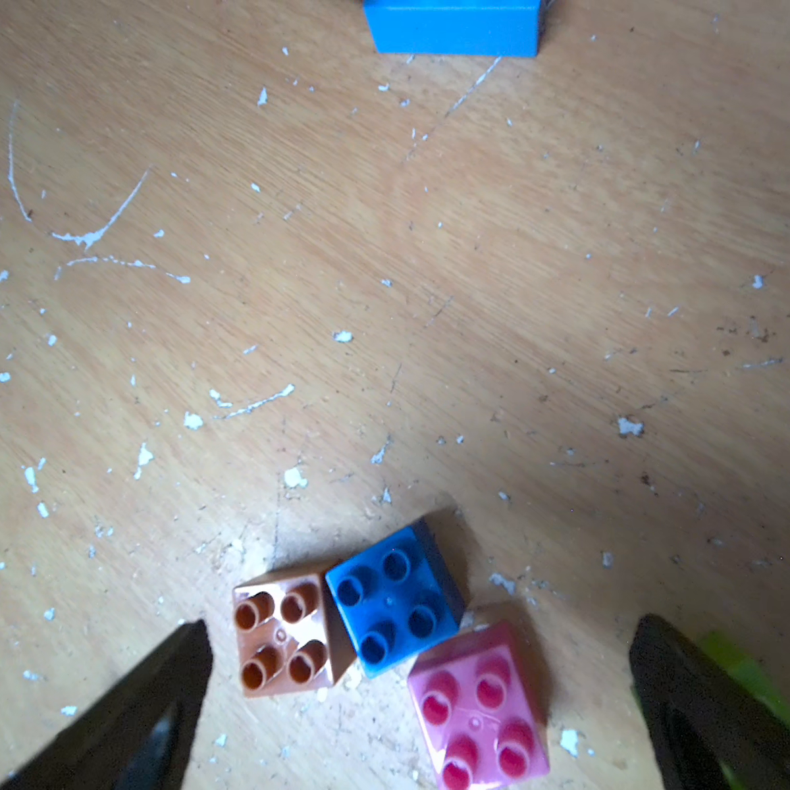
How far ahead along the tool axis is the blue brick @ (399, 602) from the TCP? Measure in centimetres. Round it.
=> Approximately 3 cm.
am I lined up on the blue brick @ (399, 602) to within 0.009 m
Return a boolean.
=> False
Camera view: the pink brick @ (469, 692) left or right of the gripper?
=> Hmm, right.
